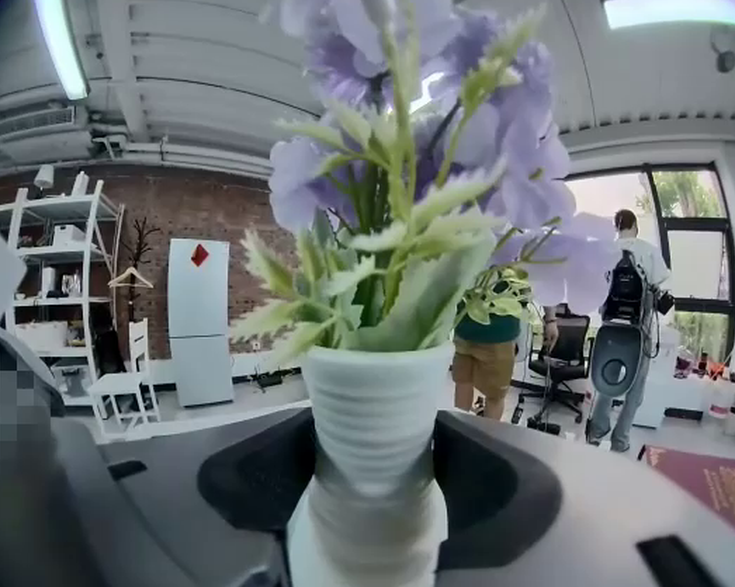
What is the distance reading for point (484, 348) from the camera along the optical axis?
101.2cm

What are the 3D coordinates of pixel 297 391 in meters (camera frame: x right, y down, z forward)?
(-0.770, 1.040, 2.102)

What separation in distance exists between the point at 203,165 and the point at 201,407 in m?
2.461

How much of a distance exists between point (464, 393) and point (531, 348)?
1082mm

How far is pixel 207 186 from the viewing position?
2038 mm

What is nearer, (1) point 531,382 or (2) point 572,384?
(2) point 572,384

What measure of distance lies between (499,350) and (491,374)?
150mm

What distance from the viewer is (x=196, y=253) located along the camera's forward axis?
5.106 ft

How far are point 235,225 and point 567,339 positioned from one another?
377.9 centimetres

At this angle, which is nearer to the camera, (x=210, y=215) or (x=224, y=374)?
(x=224, y=374)

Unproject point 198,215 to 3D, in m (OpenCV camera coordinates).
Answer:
(-1.885, -0.900, 2.007)

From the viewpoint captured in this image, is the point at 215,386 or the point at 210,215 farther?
the point at 210,215

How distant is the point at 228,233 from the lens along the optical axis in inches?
86.70

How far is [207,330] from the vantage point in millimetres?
1607

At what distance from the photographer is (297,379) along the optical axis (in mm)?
2402

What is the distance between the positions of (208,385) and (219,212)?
185.1 cm

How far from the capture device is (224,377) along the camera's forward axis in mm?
1679

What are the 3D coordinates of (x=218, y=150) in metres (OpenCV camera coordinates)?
(-1.534, -1.487, 1.754)

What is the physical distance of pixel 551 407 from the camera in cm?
136.0

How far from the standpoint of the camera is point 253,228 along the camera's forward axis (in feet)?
7.754

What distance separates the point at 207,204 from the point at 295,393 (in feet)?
7.655
